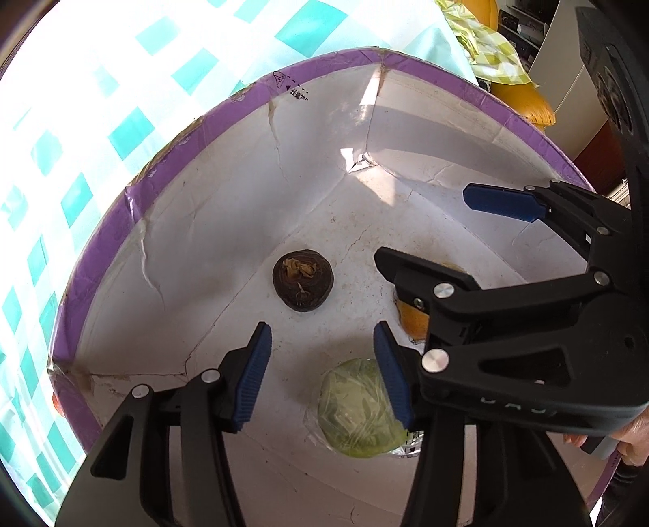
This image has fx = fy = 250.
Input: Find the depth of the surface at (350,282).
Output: 177 mm.
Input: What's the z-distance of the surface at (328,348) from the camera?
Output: 160 mm.
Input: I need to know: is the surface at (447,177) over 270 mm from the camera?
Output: No.
